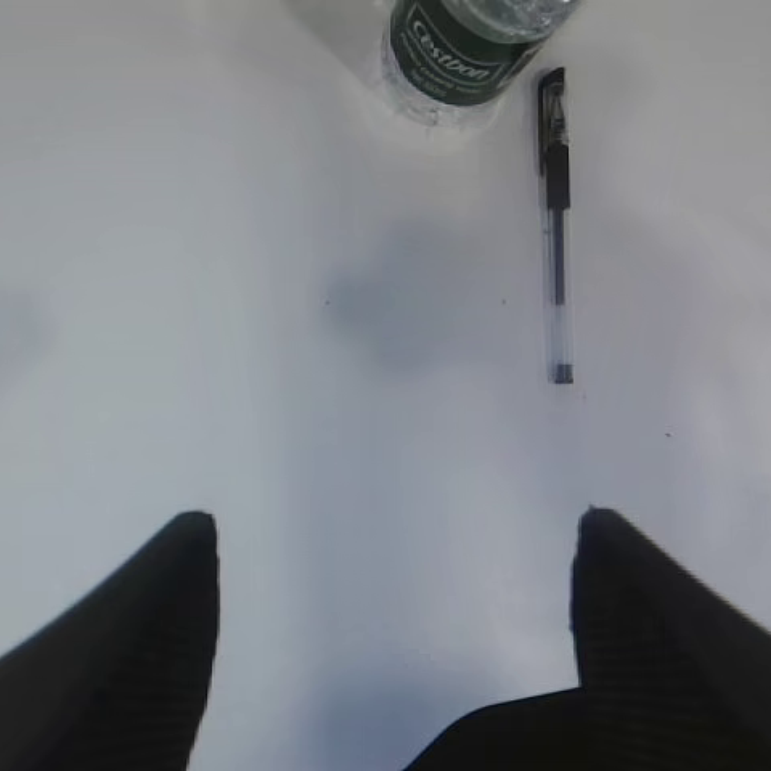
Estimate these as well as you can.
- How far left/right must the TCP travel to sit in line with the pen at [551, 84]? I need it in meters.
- Right 0.08 m.
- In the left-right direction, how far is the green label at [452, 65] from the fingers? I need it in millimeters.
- Right 24 mm.
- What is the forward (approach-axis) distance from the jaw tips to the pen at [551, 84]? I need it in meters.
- Approximately 0.30 m.
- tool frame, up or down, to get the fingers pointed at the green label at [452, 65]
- Up.
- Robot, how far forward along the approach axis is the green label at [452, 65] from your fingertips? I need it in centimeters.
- Approximately 23 cm.
